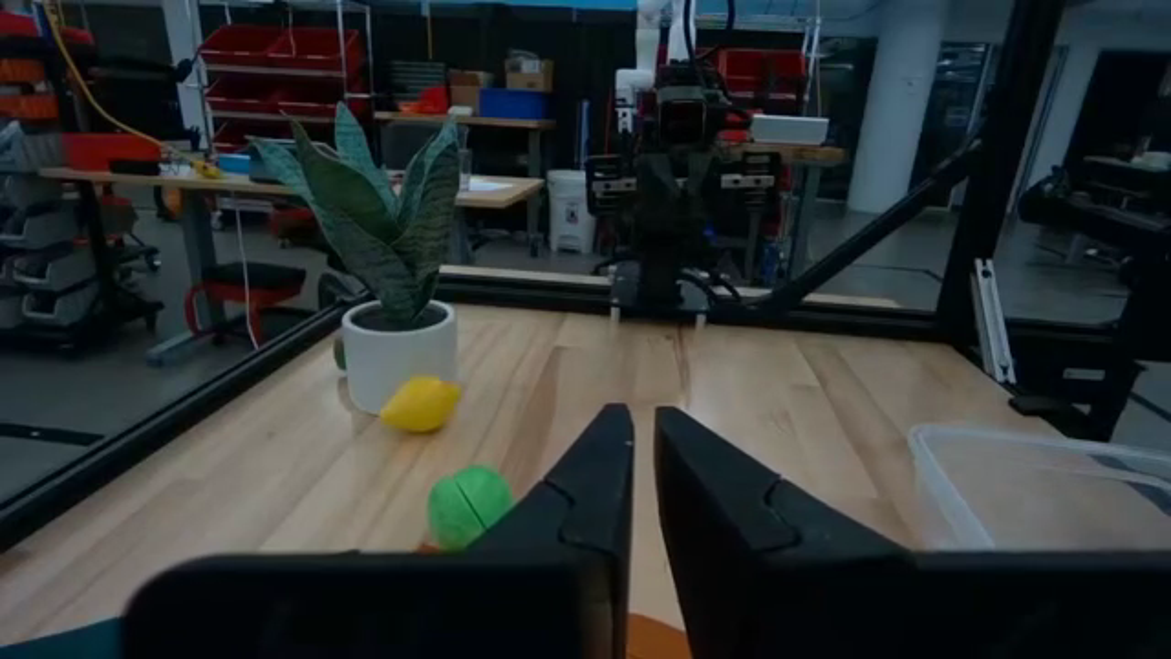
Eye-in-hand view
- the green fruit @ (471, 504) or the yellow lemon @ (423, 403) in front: the green fruit
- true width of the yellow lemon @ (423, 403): 4.6cm
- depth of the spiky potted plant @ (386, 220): 43.9cm
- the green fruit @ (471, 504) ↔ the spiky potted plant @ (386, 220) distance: 22.7cm
